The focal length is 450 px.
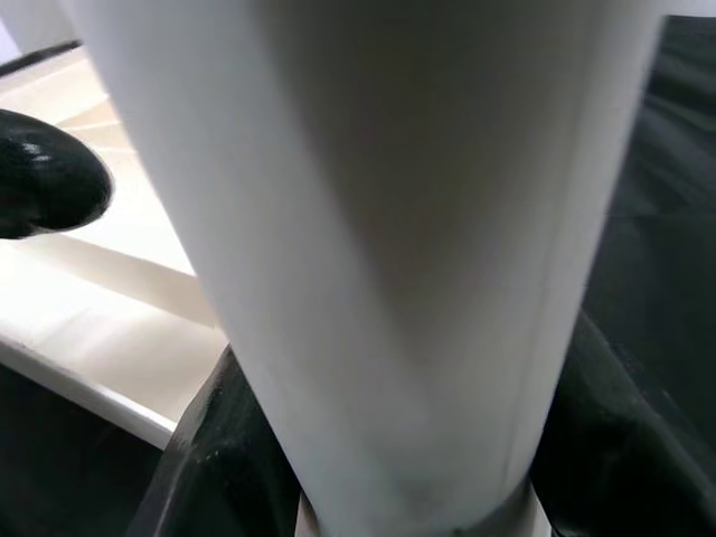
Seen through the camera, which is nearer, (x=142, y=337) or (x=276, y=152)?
(x=276, y=152)

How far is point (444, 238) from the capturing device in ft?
0.156

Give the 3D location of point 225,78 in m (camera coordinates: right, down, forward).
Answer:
(-0.012, -0.017, 0.040)

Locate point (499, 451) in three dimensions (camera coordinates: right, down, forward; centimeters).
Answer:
(1.8, 2.3, 5.6)

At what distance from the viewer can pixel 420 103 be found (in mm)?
40

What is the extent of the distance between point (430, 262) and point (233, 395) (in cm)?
3.3

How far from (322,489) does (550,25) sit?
0.059m

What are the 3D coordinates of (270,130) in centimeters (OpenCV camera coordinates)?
(-0.8, -1.2, 4.2)

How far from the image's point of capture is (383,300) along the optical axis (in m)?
0.051

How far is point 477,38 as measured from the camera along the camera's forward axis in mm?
38

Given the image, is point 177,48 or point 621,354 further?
point 621,354

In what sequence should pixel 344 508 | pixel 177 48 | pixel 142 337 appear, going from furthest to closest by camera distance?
1. pixel 142 337
2. pixel 344 508
3. pixel 177 48

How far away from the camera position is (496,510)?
60 mm

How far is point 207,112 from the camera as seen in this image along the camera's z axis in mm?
43

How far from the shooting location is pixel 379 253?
48mm

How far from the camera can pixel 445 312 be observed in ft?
0.172

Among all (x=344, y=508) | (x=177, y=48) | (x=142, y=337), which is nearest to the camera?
(x=177, y=48)

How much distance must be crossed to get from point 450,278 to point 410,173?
13 mm

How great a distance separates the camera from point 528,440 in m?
0.058

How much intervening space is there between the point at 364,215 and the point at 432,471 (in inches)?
1.29
